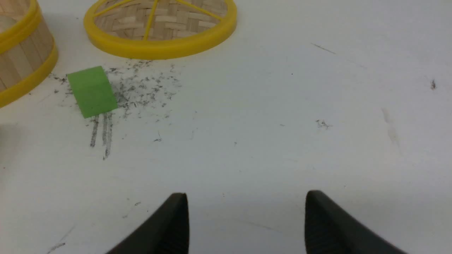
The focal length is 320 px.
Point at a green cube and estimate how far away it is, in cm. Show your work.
Location: (88, 80)
Opposite edges: (85, 69), (100, 113)
Apparent size = sqrt((100 - 85)^2 + (113 - 69)^2) = 46 px
Actual size: about 4.1 cm
Distance = focal length * actual size / apparent size = 320 * 4.1 / 46 = 28.5 cm
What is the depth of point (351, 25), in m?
0.413
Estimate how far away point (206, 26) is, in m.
0.382
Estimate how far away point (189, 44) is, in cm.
36.1
